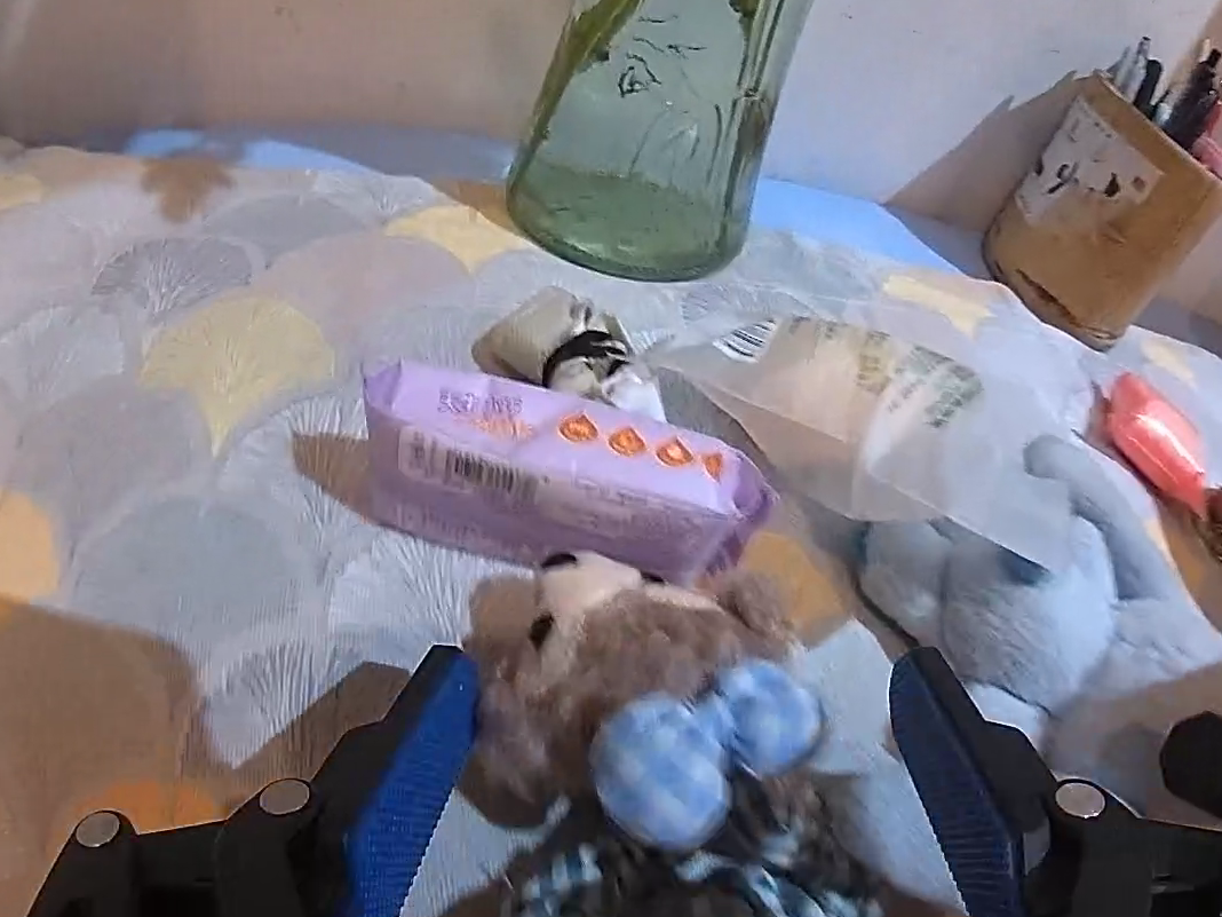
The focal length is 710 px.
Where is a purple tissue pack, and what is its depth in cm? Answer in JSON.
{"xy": [482, 464], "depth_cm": 12.7}
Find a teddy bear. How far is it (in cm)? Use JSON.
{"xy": [647, 711], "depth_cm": 10.4}
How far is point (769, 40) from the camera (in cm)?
20.8
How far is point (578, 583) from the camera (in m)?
0.13
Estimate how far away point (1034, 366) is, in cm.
27.4
